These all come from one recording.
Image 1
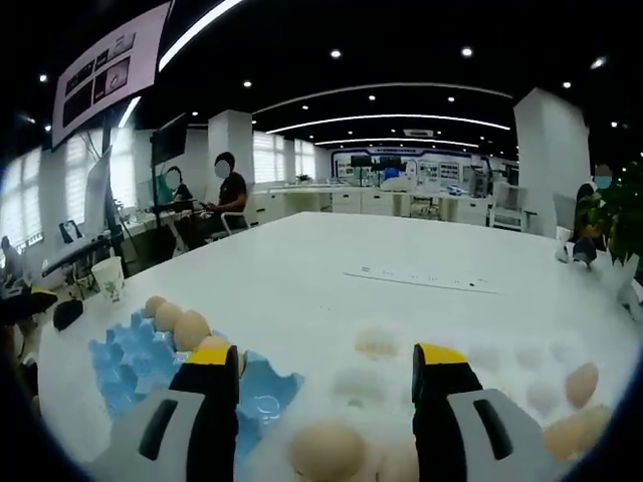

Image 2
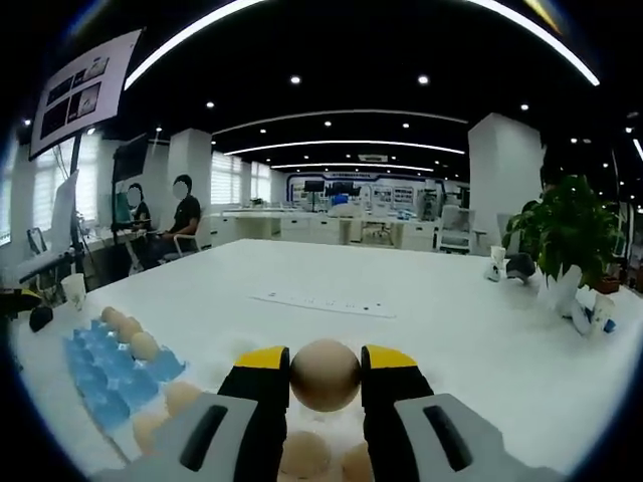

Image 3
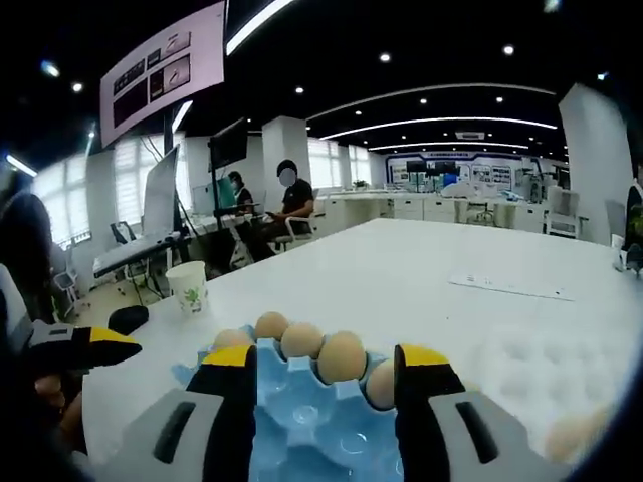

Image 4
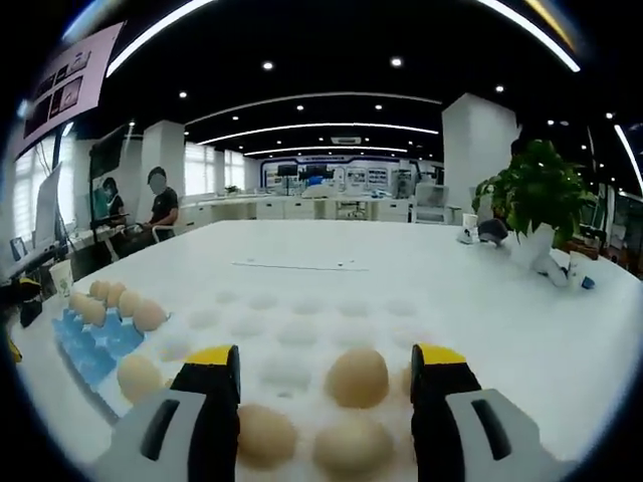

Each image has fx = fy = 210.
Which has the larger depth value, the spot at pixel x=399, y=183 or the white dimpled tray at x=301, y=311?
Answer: The spot at pixel x=399, y=183, I'd say.
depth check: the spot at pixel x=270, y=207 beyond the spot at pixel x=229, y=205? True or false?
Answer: False
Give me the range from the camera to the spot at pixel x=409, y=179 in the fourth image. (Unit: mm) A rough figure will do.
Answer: 3105 mm or so.
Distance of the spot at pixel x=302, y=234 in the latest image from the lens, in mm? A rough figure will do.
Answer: Roughly 712 mm.
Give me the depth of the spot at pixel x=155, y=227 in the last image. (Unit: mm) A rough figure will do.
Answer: The depth is 1523 mm.
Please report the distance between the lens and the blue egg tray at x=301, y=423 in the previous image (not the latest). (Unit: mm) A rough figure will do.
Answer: I'd say 106 mm.
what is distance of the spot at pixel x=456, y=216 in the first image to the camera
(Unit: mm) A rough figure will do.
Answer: Around 2190 mm.
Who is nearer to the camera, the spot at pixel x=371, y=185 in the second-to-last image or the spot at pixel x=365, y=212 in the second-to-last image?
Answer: The closer one is the spot at pixel x=365, y=212 in the second-to-last image.
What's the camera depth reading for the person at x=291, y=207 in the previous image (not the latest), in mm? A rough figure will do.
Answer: 2177 mm, roughly.
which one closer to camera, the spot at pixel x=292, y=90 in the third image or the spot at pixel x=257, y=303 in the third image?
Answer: The closer one is the spot at pixel x=257, y=303 in the third image.
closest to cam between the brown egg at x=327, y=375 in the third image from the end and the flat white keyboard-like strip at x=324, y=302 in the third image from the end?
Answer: The brown egg.
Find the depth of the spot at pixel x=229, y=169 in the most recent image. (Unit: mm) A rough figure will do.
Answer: Estimated at 5529 mm.
